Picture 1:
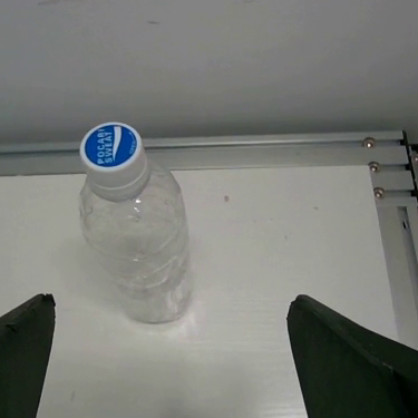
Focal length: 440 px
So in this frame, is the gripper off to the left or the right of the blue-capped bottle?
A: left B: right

B

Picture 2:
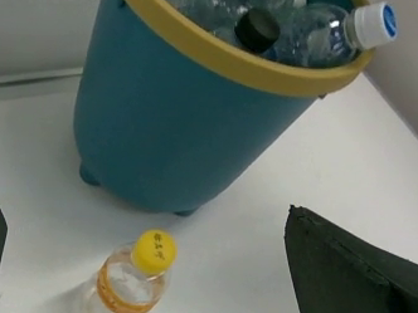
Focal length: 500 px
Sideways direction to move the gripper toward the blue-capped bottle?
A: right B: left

A

